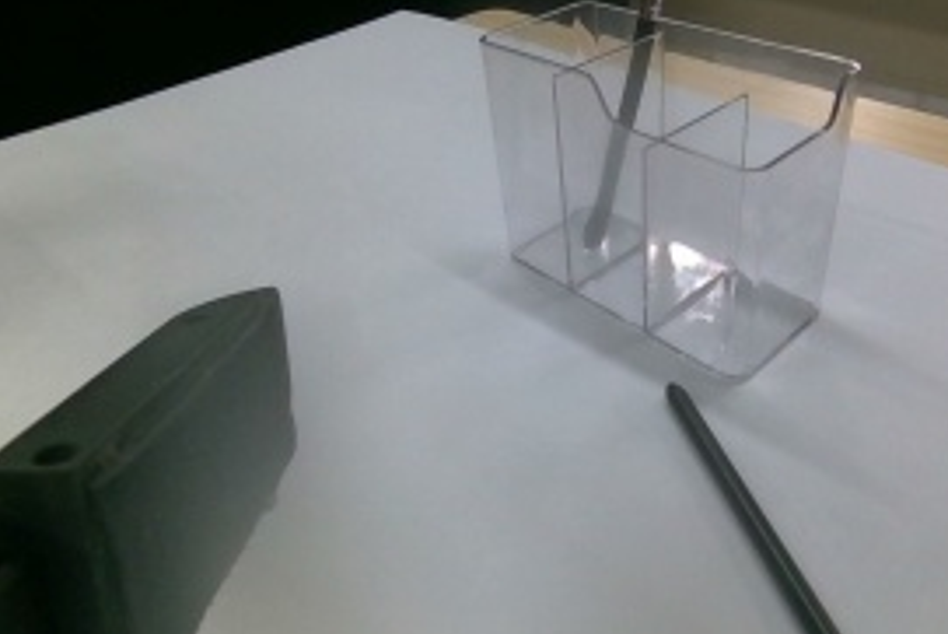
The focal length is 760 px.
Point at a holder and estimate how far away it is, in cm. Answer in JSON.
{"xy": [673, 204], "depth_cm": 24.8}
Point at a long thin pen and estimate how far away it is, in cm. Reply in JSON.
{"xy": [816, 621], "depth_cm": 19.0}
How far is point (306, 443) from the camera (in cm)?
26.0
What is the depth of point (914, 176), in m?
0.376
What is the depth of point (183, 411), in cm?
6.7
